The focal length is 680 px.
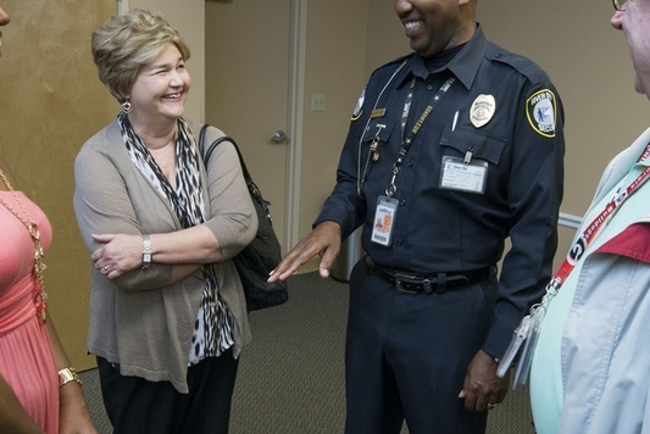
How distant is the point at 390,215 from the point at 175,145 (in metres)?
0.59

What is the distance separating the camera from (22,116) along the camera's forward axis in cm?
310

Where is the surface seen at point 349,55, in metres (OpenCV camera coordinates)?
(0.19, -1.20, 5.15)

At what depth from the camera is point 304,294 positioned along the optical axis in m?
4.71

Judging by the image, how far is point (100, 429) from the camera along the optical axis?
2.87 meters

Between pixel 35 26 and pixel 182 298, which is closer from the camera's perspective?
pixel 182 298

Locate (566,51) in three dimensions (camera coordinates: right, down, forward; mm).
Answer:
(1340, -916, 3746)

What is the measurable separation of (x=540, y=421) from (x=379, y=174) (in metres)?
0.93

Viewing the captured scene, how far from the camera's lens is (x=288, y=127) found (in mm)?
5032

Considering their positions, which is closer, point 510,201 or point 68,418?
point 68,418

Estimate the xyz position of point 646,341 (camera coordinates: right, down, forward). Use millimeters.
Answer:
(417, 162, 853)

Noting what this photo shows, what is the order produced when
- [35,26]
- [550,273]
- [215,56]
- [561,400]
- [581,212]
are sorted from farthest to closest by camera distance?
[215,56], [581,212], [35,26], [550,273], [561,400]

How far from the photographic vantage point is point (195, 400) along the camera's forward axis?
6.21 feet

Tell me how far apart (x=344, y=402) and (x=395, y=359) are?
1.49 m

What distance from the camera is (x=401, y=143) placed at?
1.81 metres

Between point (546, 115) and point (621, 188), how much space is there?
1.88ft

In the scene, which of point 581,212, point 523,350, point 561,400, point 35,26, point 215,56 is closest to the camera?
point 561,400

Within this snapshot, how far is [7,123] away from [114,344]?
1716 mm

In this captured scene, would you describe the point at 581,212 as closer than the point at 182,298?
No

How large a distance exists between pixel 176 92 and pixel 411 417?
105 centimetres

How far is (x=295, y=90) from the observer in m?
4.95

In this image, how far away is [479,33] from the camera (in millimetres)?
1802

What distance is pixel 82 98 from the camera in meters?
3.24
